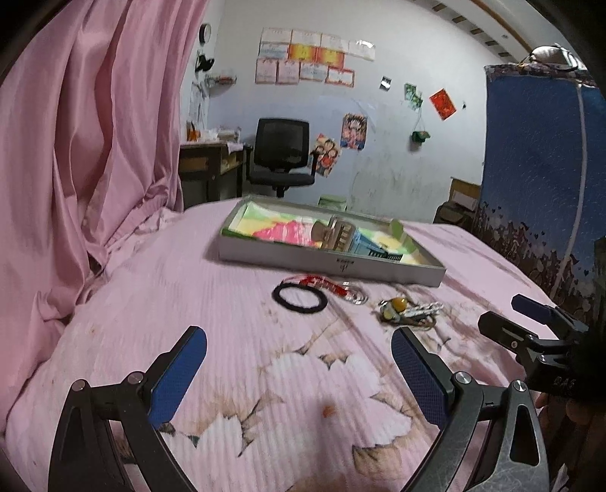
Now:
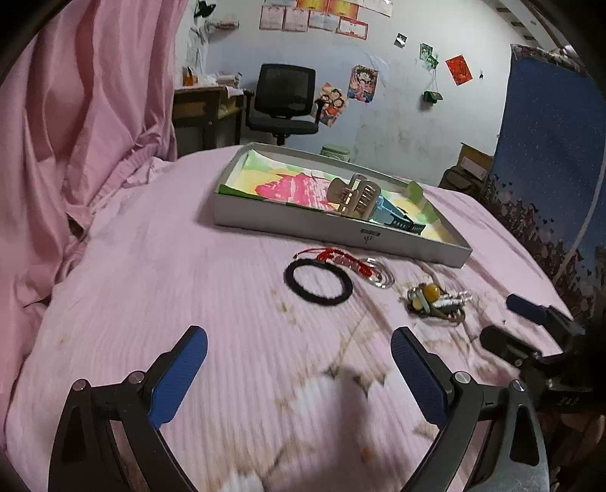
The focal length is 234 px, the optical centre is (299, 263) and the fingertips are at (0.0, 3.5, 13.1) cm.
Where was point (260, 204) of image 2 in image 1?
[254, 242]
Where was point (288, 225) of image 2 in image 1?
[277, 259]
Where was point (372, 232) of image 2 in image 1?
[347, 261]
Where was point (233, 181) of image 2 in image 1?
[234, 227]
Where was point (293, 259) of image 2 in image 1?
[280, 283]
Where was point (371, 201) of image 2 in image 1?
[348, 237]
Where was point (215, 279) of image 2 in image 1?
[219, 296]
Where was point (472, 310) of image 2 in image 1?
[445, 317]
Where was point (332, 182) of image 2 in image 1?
[314, 225]
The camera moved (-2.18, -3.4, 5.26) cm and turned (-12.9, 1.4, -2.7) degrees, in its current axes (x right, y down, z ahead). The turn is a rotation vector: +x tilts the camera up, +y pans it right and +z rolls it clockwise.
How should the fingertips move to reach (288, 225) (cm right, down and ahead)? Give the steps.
In image 1: (277, 259)
Lens distortion: small
Without the rotation = (277, 259) rotated by (12.9, -1.4, 2.7) degrees = (272, 204)
Parallax in y = 204 - 225 = -21 px
Pixels from centre = 204 - 263 = -59 px
Depth = (focal length * move down - pixels from centre * move ahead) / parallax = (234 * (-3.4) - (-59) * 5.26) / (-21) = (-795.6 - (-310.34)) / (-21) = -485.26 / (-21) = 23.1 cm
Right of the camera = (x - centre x) * depth / focal length = (288 - 299) * 23.1 / 234 = -1.1 cm
Down from the camera = (y - centre y) * depth / focal length = (225 - 263) * 23.1 / 234 = -3.8 cm
From the fingertips = (right, down, depth) - fingertips = (-1.1, -3.8, 23.1) - (0.0, 3.5, 13.1) = (-1.1, -7.3, 10.0) cm
Between the fingers? no
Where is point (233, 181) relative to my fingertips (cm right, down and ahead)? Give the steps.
In image 1: (234, 227)
Lens distortion: too large to triangulate
Depth ~ 29.6 cm
Right of the camera ~ -9.0 cm
Down from the camera ~ -11.3 cm
From the fingertips = (right, down, depth) - fingertips = (-9.0, -11.3, 29.6) - (0.0, 3.5, 13.1) = (-9.0, -14.8, 16.5) cm
Between the fingers? no
